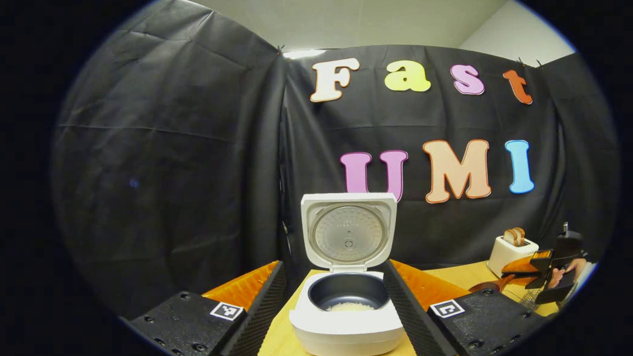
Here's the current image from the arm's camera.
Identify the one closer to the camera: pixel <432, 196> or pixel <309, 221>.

Pixel <309, 221>.

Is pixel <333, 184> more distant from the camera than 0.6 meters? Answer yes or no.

Yes.

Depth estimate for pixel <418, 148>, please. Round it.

About 0.70 meters.

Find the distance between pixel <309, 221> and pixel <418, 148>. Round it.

About 0.56 meters.

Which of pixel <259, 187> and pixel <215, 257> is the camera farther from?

Pixel <259, 187>.

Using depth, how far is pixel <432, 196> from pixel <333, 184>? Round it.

About 0.44 meters.

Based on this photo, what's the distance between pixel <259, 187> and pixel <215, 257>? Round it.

About 0.36 meters.

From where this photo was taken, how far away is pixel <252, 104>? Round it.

About 0.74 meters.

